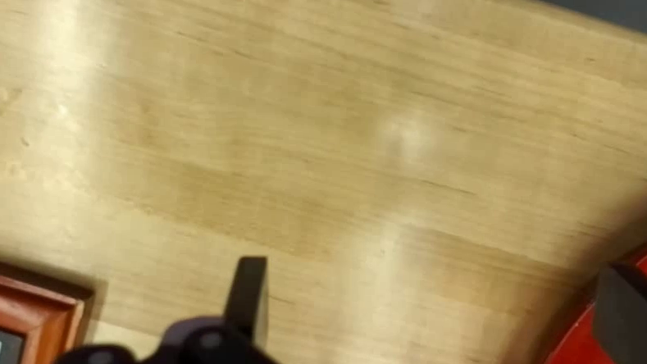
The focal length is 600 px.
range to pixel (164, 156): 9.8 inches
distance from camera to pixel (189, 242): 10.0 inches
sensor-to-pixel (26, 315) distance: 9.4 inches
pixel (208, 281) distance to camera: 10.0 inches
Euclidean distance pixel (430, 161) to pixel (82, 20): 5.9 inches
lens-to-pixel (82, 20) distance: 9.6 inches
estimated depth of pixel (83, 170): 9.8 inches
